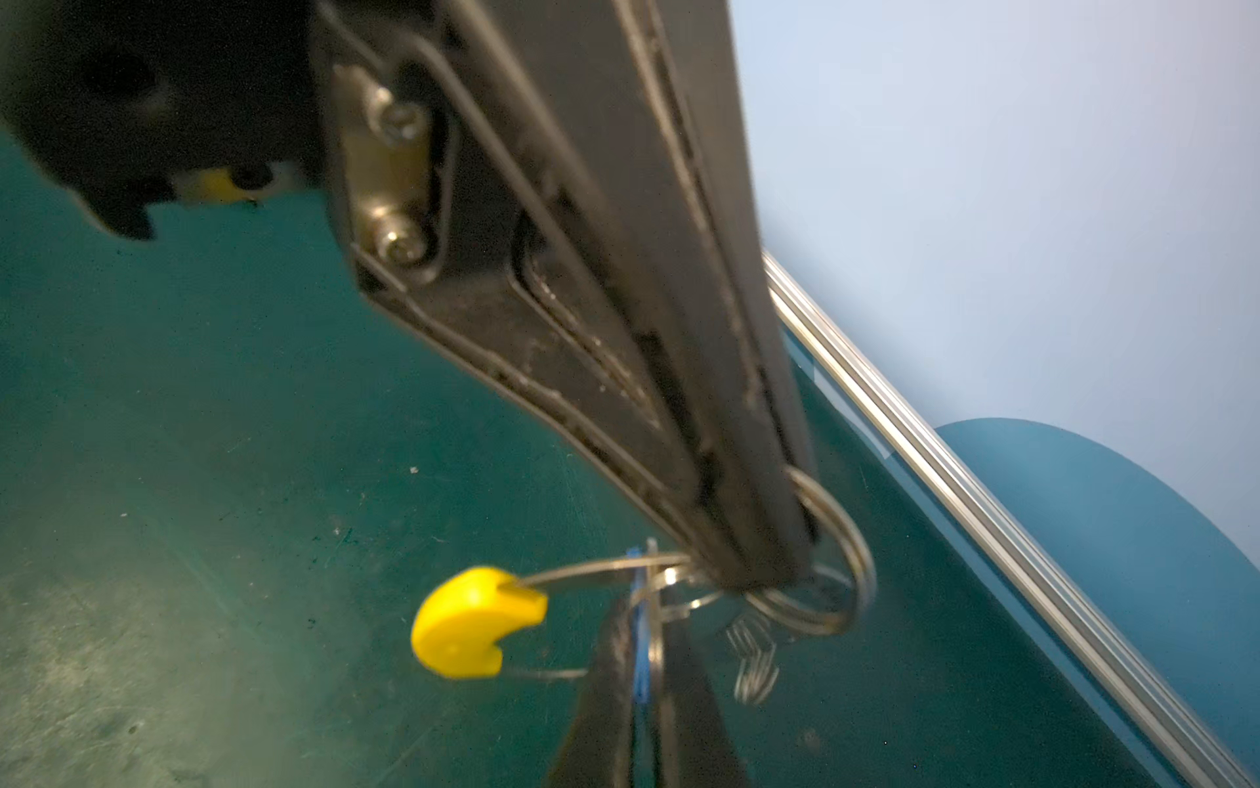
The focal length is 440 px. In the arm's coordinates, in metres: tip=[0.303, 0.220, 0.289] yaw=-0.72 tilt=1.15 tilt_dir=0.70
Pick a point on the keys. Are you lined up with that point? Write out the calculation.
Keys: pixel (640, 655)
Spot straight below the gripper: (497, 692)
Gap right in the picture ≈ -0.003 m
Gap up in the picture ≈ -0.009 m (as if seen from straight overhead; perspective puts the point's pixel above the landing spot)
Picture right, in the arm's axes = (cos(yaw), sin(yaw)) = (cos(-0.72), sin(-0.72)) = (0.752, -0.659)
Picture up, in the arm's axes = (-sin(yaw), cos(yaw)) = (0.659, 0.752)
Move = gap right * picture right + gap up * picture up = -0.003 * (0.752, -0.659) + (-0.009) * (0.659, 0.752) = (-0.008, -0.005) m
Target = tip + move = (0.303, 0.220) + (-0.008, -0.005) = (0.295, 0.215) m
Distance to move = sqrt((-0.008)^2 + (-0.005)^2) = 0.009 m
Lined up (within 0.02 m)? 0.009 < 0.02, so yes
